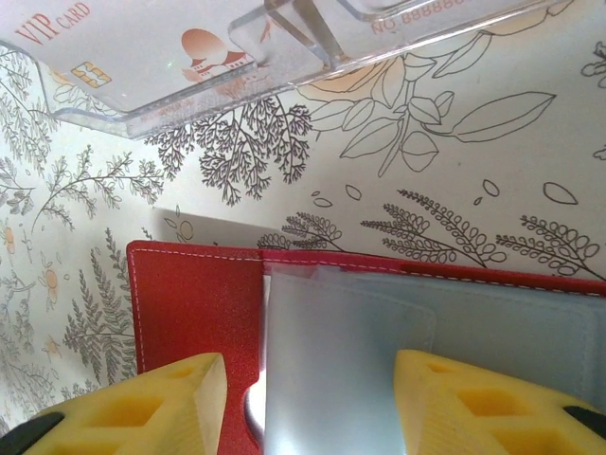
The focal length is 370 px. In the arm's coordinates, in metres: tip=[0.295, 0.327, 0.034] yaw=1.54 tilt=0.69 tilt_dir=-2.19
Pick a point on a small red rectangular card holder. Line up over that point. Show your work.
Small red rectangular card holder: at (196, 293)
Where the gripper would land: (334, 351)
Offset right in the image ~ -0.053 m
Offset up in the image ~ 0.010 m
Image right, in the arm's axes = (cos(yaw), sin(yaw)) = (cos(1.54), sin(1.54)) = (0.031, 1.000)
Image up, in the arm's axes = (-sin(yaw), cos(yaw)) = (-1.000, 0.031)
Move = offset right * image right + offset up * image up = -0.053 * (0.031, 1.000) + 0.010 * (-1.000, 0.031) = (-0.012, -0.053) m
New position = tip + move = (0.295, 0.327) + (-0.012, -0.053) = (0.283, 0.274) m
Length of the move = sqrt((-0.012)**2 + (-0.053)**2) = 0.054 m
Lined up already (within 0.02 m)? 0.054 >= 0.02, so no
